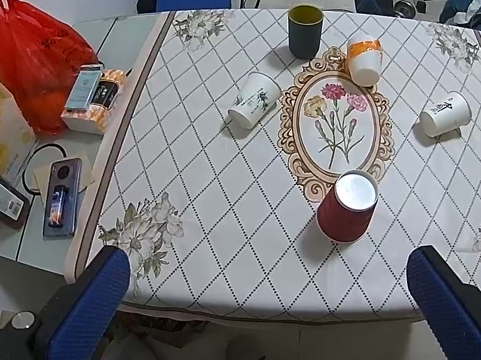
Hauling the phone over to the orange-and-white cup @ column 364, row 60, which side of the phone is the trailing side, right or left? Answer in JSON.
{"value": "left"}
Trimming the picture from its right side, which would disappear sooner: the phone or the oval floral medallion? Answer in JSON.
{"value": "the oval floral medallion"}
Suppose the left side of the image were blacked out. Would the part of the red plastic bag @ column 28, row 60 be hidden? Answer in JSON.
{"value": "yes"}
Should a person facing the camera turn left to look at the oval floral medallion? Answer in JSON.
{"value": "yes"}
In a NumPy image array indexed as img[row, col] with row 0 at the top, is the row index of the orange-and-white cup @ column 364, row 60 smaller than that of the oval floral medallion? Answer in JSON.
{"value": "yes"}
